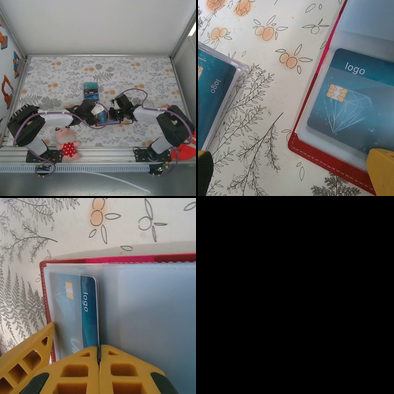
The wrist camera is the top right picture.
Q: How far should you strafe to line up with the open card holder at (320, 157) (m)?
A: I'd say 0.021 m right.
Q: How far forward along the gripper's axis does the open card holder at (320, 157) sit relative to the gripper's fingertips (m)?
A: About 0.010 m.
